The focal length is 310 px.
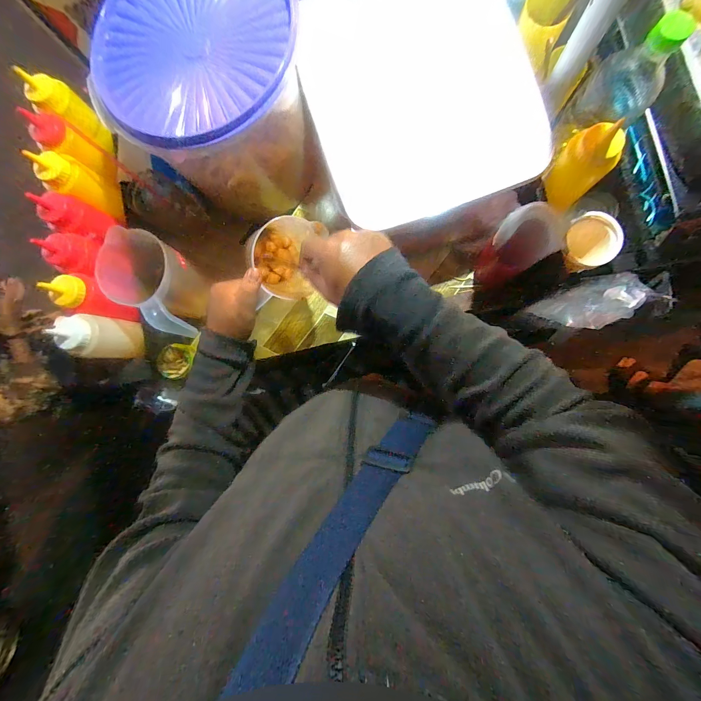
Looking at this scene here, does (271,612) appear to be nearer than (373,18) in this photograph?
Yes

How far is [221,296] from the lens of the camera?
15.71 inches

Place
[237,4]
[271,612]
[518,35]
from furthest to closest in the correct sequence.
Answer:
[518,35]
[237,4]
[271,612]

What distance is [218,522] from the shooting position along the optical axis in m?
0.246

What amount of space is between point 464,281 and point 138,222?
1.806ft

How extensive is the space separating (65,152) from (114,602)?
571mm

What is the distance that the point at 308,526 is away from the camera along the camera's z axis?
0.738 ft

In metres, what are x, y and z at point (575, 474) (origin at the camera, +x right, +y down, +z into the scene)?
(0.160, 0.089, 0.218)

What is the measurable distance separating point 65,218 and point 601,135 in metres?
0.680

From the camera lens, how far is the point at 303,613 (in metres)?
0.169

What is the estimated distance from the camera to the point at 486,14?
0.416 metres

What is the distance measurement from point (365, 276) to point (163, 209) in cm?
40.4

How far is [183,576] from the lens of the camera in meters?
0.210

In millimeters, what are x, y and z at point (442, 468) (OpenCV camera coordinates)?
(80, 102, 265)

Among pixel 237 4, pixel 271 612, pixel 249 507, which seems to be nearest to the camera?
pixel 271 612

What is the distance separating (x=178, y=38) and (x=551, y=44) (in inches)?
18.08

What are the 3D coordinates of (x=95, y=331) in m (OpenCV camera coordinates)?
(-0.357, -0.027, 0.429)

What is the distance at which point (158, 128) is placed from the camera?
1.159 feet

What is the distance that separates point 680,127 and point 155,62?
0.647 m

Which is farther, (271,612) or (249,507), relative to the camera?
(249,507)

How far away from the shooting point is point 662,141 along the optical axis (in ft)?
1.329

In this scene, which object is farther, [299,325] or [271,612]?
[299,325]

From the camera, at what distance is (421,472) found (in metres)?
0.262
